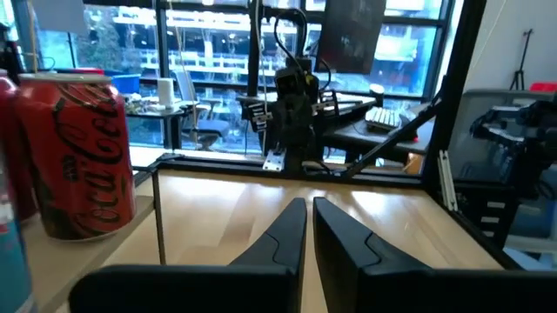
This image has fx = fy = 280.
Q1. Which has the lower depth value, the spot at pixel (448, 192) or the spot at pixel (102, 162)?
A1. The spot at pixel (102, 162), I think.

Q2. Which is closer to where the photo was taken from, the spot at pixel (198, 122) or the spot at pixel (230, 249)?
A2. The spot at pixel (230, 249) is closest.

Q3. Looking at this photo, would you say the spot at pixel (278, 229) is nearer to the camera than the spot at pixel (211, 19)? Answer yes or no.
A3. yes

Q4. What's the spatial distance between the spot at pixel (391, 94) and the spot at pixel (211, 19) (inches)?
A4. 95.4 inches

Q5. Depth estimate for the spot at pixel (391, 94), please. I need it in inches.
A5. That's 143.9 inches.

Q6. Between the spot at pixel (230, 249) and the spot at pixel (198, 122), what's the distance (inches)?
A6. ~125.9 inches

